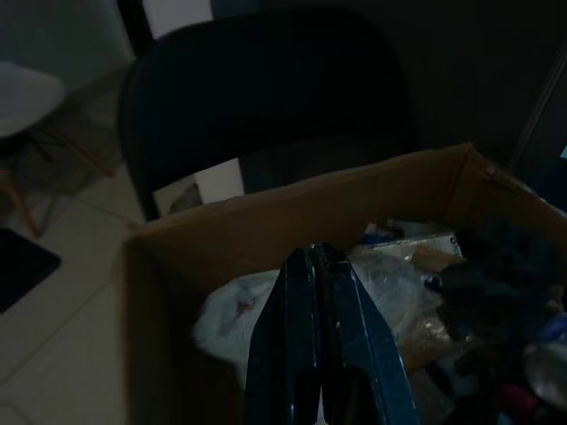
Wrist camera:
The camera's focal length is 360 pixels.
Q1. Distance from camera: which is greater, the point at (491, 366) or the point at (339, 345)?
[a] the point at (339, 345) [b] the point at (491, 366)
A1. [b] the point at (491, 366)

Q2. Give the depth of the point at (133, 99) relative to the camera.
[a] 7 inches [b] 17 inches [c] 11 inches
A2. [b] 17 inches

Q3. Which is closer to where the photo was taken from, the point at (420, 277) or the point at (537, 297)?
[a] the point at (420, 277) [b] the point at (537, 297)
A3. [b] the point at (537, 297)

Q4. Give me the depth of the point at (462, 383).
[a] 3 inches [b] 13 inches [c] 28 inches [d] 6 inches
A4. [b] 13 inches

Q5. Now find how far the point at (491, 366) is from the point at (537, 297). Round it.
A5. 3 inches

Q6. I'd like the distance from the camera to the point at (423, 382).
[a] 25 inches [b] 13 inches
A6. [b] 13 inches

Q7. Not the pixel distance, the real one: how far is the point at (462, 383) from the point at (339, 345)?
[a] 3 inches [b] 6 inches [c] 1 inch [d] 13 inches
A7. [d] 13 inches

